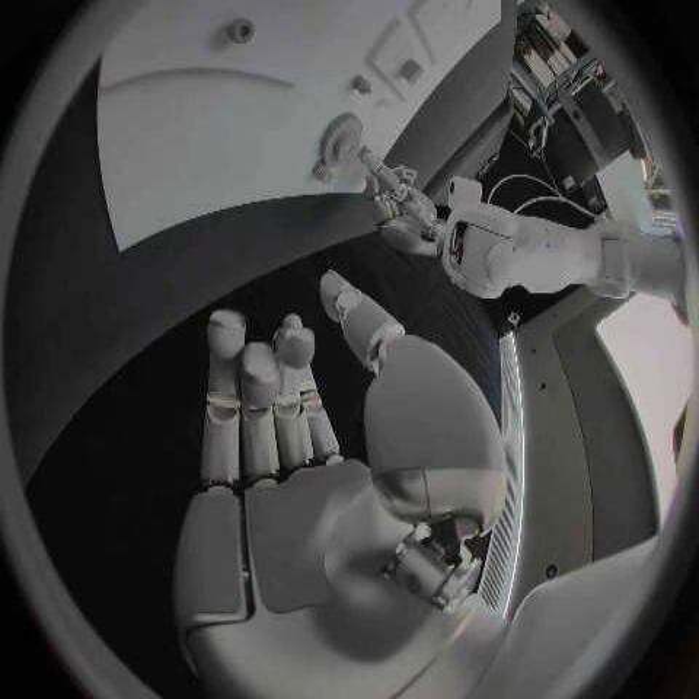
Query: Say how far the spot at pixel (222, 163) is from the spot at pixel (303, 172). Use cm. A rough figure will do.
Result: approx. 11 cm
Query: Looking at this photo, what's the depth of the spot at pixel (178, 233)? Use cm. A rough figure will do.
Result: approx. 13 cm
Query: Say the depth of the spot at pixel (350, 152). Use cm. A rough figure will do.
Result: approx. 20 cm
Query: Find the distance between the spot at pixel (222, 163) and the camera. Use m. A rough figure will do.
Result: approx. 0.12 m
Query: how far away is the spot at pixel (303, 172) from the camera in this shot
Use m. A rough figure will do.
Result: approx. 0.20 m
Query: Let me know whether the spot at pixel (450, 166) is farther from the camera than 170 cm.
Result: no
